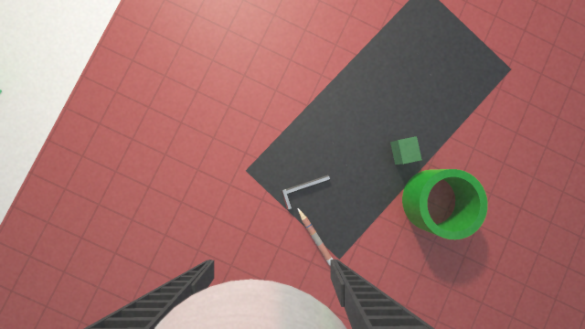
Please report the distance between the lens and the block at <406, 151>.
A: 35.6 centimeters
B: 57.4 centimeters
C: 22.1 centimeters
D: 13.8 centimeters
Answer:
A
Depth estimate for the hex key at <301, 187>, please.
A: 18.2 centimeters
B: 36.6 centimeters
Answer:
B
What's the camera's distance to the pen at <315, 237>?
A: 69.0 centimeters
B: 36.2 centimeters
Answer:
B
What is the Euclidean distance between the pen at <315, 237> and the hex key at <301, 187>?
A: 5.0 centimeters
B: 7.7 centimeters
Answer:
B
